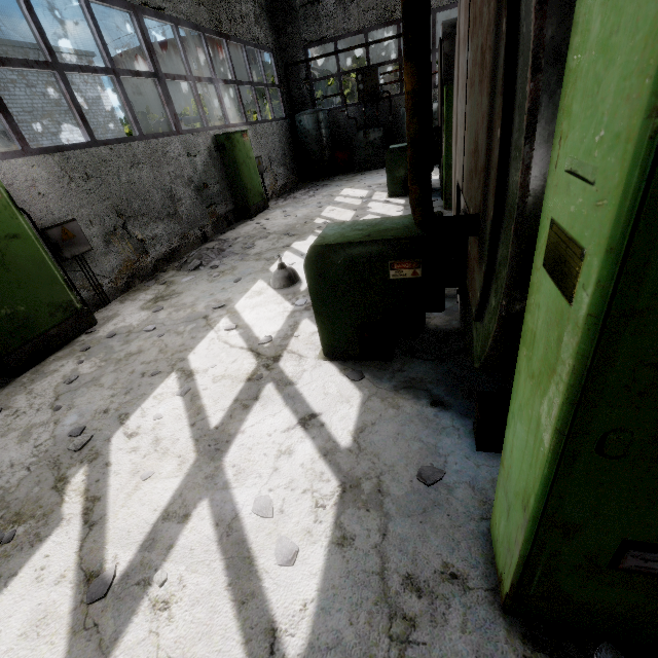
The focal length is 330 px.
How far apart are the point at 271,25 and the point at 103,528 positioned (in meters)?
17.7

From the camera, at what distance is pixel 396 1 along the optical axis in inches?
497

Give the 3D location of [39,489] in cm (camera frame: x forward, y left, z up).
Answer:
(289, 254, -141)

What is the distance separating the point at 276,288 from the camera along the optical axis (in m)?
5.65

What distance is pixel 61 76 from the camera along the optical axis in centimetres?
573

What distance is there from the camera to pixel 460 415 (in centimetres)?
278

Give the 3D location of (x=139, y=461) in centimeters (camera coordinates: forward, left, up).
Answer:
(297, 171, -119)

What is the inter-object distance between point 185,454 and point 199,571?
1.03m

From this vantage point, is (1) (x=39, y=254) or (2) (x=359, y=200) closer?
(1) (x=39, y=254)

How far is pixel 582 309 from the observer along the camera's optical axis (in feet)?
2.51

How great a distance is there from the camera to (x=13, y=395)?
427 cm

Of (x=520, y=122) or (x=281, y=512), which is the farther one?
(x=281, y=512)

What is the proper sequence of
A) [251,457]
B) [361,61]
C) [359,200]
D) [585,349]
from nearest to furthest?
[585,349], [251,457], [359,200], [361,61]

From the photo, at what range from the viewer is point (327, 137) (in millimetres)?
14867

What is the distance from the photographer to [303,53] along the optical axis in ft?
46.6

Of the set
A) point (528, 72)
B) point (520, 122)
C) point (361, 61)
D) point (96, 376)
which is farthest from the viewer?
point (361, 61)

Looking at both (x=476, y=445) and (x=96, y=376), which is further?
(x=96, y=376)

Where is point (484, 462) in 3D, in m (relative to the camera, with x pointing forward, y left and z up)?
(2.39, -1.13, -0.97)

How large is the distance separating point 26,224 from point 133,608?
209 inches

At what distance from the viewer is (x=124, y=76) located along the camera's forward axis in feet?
22.9

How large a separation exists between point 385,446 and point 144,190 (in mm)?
7677

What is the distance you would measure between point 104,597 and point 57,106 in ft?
128

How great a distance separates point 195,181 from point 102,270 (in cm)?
396
